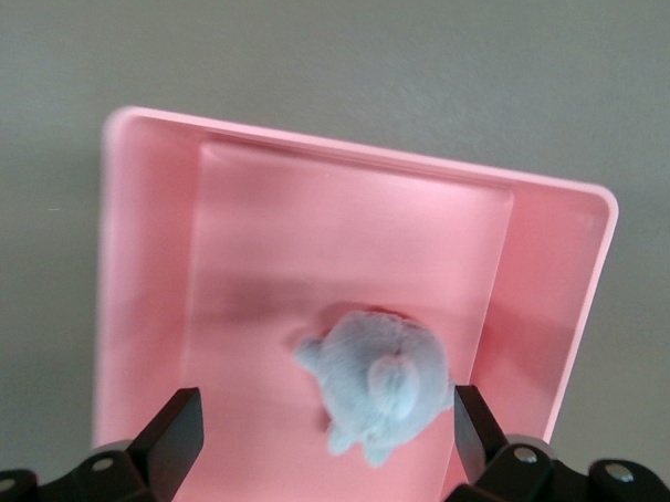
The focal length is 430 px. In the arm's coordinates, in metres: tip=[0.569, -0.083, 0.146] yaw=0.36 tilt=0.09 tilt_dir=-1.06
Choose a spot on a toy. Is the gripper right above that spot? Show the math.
Toy: at (381, 391)
Where the gripper would land: (336, 280)
Gap right in the image ≈ 0.028 m
Gap up in the image ≈ -0.051 m
Image right, in the arm's axes = (cos(yaw), sin(yaw)) = (cos(0.36), sin(0.36)) = (0.936, 0.352)
Image up, in the arm's axes = (-sin(yaw), cos(yaw)) = (-0.352, 0.936)
Move = gap right × image right + gap up × image up = 0.028 × (0.936, 0.352) + (-0.051) × (-0.352, 0.936) = (0.044, -0.038) m
Goal = tip + move = (0.569, -0.083) + (0.044, -0.038) = (0.613, -0.121) m
Length of the move = √(0.044² + (-0.038)²) = 0.058 m
Lined up (within 0.02 m)? 0.058 ≥ 0.02, so no
